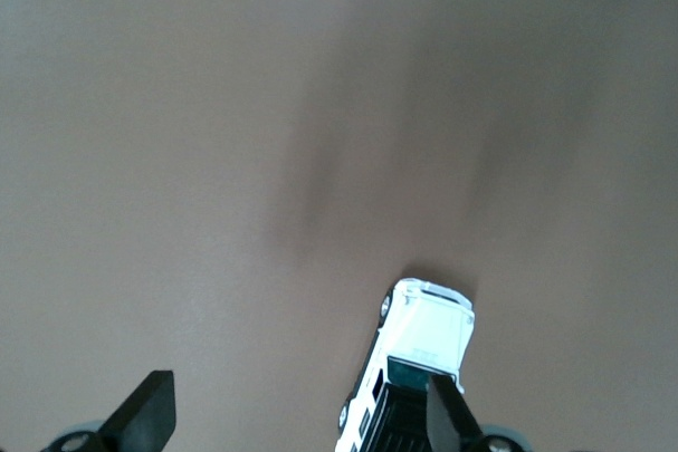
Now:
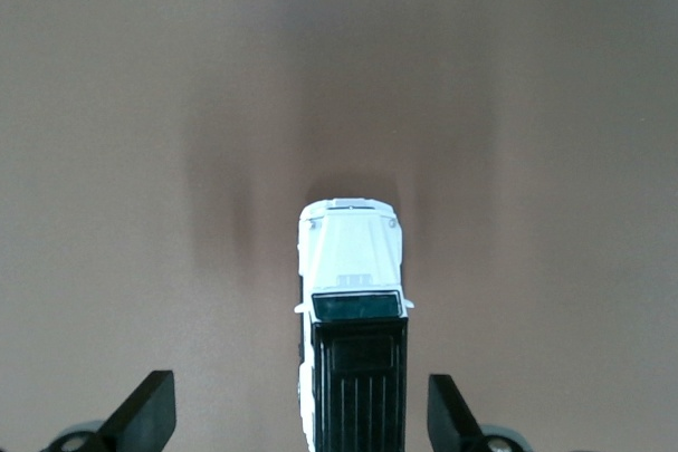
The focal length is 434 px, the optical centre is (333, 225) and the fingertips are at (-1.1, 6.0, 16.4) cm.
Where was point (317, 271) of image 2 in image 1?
[398, 339]
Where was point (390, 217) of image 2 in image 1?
[469, 314]
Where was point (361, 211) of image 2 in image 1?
[447, 302]
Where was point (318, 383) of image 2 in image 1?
[371, 428]
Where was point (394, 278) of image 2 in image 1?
[456, 365]
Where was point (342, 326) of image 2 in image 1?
[406, 392]
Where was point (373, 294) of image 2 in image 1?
[435, 372]
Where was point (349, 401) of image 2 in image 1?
[390, 450]
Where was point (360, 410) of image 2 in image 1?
out of view
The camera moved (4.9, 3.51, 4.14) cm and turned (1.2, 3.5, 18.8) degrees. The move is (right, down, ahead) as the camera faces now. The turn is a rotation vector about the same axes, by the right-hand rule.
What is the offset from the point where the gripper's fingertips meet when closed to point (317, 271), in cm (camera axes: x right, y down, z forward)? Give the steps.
In image 1: (398, 339)
Lens distortion: small
Corrected for the turn = (398, 339) rotated by (-1.2, -3.5, -18.8) degrees = (406, 325)
Disparity in x = 406 − 317 = 89 px
Pixels from centre = 406 − 333 = 73 px
Depth = (focal length × move right − pixels from centre × move ahead) / disparity = (434 × 4.9 − 73 × 4.14) / 89 = (2126.6 − 302.22) / 89 = 1824.38 / 89 = 20.5 cm
Right of the camera = (x − centre x) × depth / focal length = (317 − 333) × 20.5 / 434 = -0.8 cm
Down from the camera = (y − centre y) × depth / focal length = (271 − 225) × 20.5 / 434 = 2.2 cm
From the fingertips = (right, down, depth) − fingertips = (-0.8, 2.2, 20.5) − (-1.1, 6.0, 16.4) = (0.3, -3.8, 4.1) cm
Would the fingertips close on that exact spot? no
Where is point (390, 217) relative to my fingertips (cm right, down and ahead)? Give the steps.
In image 1: (469, 314)
Lens distortion: small
Corrected for the turn = (469, 314) rotated by (-1.2, -3.5, -18.8) degrees = (464, 278)
Disparity in x = 464 − 390 = 74 px
Pixels from centre = 464 − 333 = 131 px
Depth = (focal length × move right − pixels from centre × move ahead) / disparity = (434 × 4.9 − 131 × 4.14) / 74 = (2126.6 − 542.34) / 74 = 1584.26 / 74 = 21.4 cm
Right of the camera = (x − centre x) × depth / focal length = (390 − 333) × 21.4 / 434 = 2.8 cm
Down from the camera = (y − centre y) × depth / focal length = (217 − 225) × 21.4 / 434 = -0.4 cm
From the fingertips = (right, down, depth) − fingertips = (2.8, -0.4, 21.4) − (-1.1, 6.0, 16.4) = (3.9, -6.4, 5.0) cm
Would the fingertips close on that exact spot? no
